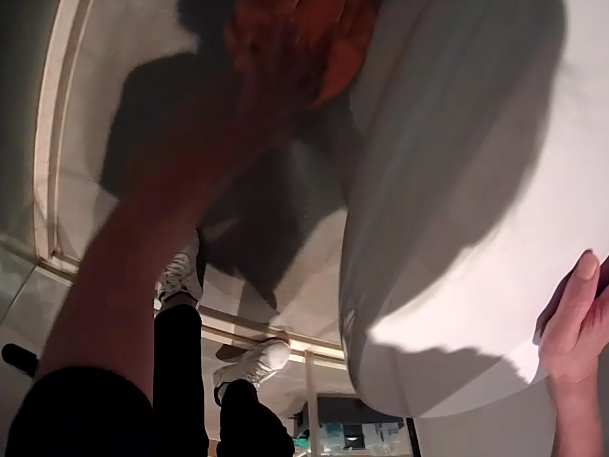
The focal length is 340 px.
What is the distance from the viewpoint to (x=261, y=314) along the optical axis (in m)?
0.840

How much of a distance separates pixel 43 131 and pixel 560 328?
741mm

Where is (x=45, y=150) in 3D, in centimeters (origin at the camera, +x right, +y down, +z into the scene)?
(-47.6, -13.9, 48.7)

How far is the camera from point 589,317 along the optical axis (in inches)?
6.88

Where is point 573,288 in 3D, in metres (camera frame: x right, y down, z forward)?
(0.176, 0.041, 0.171)

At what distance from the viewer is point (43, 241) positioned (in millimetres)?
620

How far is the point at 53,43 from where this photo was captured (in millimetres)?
377

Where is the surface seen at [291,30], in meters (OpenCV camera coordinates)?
(-0.018, -0.283, 0.435)

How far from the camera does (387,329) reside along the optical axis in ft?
0.626

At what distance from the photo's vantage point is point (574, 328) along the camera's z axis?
0.572 ft

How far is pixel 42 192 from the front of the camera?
537mm

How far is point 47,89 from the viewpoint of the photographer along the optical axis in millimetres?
420

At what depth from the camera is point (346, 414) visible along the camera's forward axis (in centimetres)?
106.8
